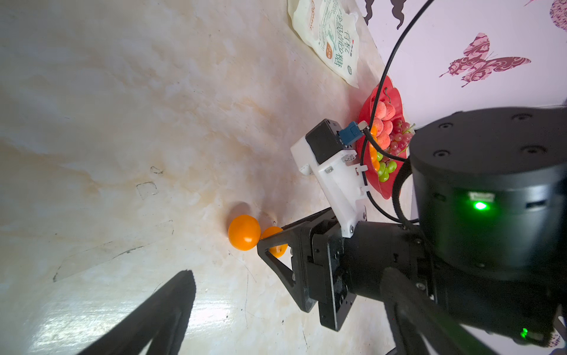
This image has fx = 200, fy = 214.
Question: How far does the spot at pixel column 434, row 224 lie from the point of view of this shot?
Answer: 106 mm

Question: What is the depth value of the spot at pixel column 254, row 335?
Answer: 229 mm

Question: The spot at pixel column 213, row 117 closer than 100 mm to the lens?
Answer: no

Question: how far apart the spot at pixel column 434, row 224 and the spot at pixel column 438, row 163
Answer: 36 mm

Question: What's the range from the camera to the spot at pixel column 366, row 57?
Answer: 474 mm

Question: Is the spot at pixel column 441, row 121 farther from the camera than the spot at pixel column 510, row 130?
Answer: yes

